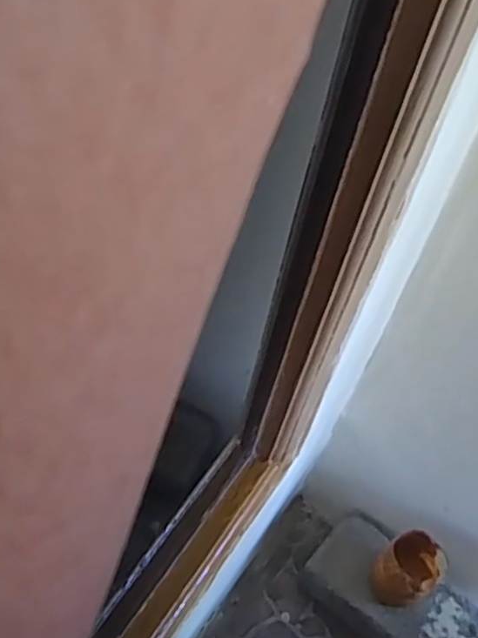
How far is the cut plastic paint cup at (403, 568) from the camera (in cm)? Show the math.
Edges: (376, 600), (437, 542)
Actual span ≈ 9.5 cm
Apparent span = √((437 - 376)² + (600 - 542)²) = 84 px
Focal length ≈ 670 px
Depth = focal length · actual span / apparent span = 670 · 9.5 / 84 = 75.8 cm
